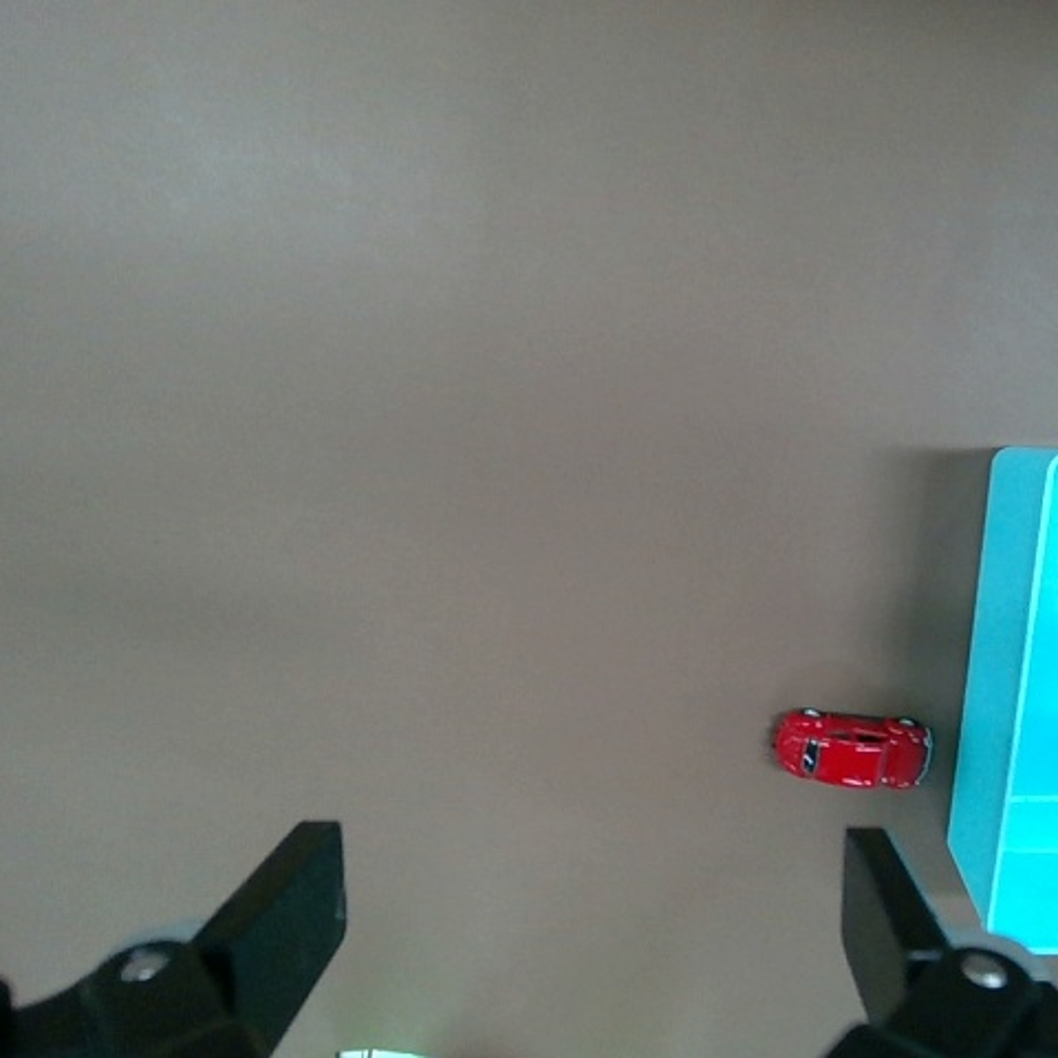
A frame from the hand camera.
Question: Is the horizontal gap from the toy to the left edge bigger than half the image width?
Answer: Yes

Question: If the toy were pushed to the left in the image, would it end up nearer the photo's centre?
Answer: Yes

